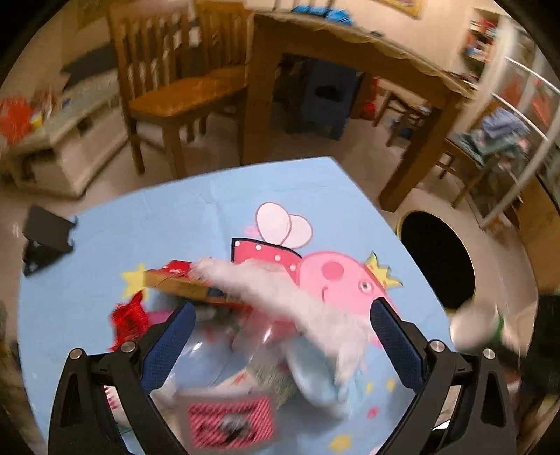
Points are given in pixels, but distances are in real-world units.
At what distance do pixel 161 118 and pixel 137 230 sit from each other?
0.473m

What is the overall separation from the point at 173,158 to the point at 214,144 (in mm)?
568

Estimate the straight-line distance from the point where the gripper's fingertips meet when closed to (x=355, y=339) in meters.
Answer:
0.069

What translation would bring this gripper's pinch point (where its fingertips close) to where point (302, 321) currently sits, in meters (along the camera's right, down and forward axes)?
(0.014, 0.019, 0.007)

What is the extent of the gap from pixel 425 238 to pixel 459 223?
1166 millimetres

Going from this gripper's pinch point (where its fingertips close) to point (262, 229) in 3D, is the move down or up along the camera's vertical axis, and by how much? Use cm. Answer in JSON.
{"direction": "up", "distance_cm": 4.9}

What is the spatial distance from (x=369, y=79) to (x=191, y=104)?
5.455 ft

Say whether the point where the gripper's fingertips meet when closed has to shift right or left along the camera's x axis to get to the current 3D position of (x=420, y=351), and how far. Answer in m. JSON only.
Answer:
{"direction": "right", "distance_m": 0.053}

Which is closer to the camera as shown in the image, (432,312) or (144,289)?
(144,289)

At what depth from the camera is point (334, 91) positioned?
1087 mm

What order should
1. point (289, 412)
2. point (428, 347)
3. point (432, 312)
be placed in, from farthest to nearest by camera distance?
point (432, 312), point (289, 412), point (428, 347)

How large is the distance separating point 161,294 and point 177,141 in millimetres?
582

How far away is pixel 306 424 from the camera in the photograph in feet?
0.470

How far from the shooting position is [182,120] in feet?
1.788

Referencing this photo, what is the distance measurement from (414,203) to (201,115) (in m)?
1.227

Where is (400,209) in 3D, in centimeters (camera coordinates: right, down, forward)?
(66.9, -18.0, 106.7)

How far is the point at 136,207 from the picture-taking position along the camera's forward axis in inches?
9.93

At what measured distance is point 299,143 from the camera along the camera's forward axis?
1.271 metres

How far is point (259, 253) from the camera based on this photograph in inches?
9.45

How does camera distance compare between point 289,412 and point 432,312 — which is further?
point 432,312

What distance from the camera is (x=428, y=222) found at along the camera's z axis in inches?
16.22

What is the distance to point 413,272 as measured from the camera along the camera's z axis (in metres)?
0.266

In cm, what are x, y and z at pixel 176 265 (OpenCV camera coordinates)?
(-10.1, 2.3, 18.9)

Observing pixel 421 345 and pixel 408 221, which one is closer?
pixel 421 345

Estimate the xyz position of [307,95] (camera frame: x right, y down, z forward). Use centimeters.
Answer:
(16.2, -89.7, 109.2)

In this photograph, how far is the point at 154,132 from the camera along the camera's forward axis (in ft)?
3.728

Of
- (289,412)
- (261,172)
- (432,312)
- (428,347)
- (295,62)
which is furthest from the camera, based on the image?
(295,62)
